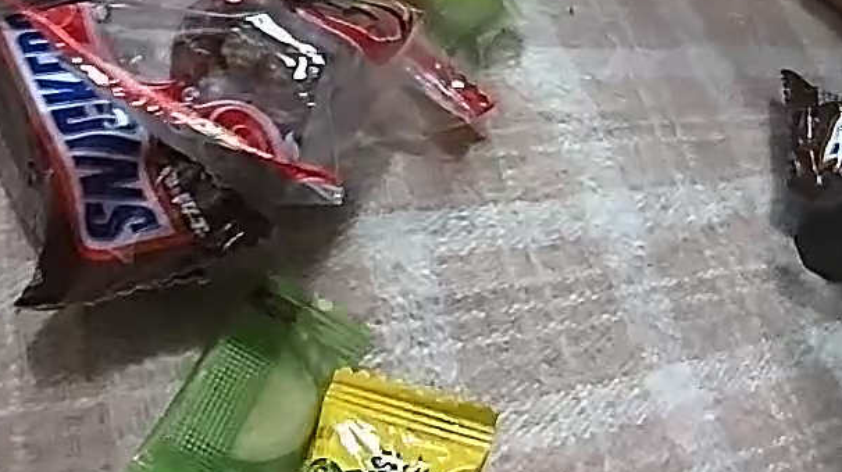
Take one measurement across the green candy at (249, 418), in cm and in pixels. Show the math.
Physical size ≈ 2.3 cm
Edges: (180, 383), (307, 449)
Size in the image = √((307 - 180)² + (449 - 383)²) = 143 px
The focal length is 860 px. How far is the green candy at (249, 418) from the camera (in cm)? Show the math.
Depth = focal length · physical size / size in the image = 860 · 2.3 / 143 = 13.8 cm
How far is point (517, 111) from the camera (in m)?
0.178
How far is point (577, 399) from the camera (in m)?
0.152
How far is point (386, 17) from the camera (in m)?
0.136
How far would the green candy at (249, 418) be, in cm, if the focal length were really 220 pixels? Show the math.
Depth = focal length · physical size / size in the image = 220 · 2.3 / 143 = 3.5 cm
